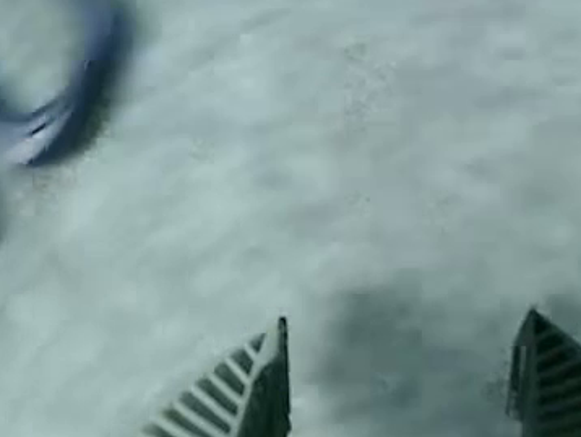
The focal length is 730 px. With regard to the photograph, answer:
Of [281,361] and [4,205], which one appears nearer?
[281,361]

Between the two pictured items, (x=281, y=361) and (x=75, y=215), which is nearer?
(x=281, y=361)

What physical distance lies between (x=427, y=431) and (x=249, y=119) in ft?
0.20

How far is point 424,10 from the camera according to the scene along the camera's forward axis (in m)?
0.12

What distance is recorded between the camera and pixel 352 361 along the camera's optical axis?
124 mm

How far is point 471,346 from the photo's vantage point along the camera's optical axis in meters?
0.12

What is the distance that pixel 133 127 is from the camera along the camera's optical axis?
5.09 inches

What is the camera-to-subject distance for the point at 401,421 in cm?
12.3

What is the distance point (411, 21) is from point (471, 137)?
0.02m

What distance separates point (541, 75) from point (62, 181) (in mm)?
83

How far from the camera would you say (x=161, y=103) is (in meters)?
0.13

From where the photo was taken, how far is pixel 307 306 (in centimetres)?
12.5

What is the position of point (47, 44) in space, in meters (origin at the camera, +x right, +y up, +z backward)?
(-0.041, 0.030, -0.131)

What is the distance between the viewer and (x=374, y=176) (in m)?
0.12

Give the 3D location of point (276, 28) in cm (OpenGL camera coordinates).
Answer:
(-0.2, 3.1, -12.2)

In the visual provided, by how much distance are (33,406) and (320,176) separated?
0.221 feet

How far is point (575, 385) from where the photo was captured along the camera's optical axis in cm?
9.7

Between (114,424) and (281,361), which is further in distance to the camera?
(114,424)

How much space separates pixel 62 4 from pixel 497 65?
0.07 m

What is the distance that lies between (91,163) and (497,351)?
0.08 meters

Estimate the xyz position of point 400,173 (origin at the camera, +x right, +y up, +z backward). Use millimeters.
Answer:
(18, 8, -120)
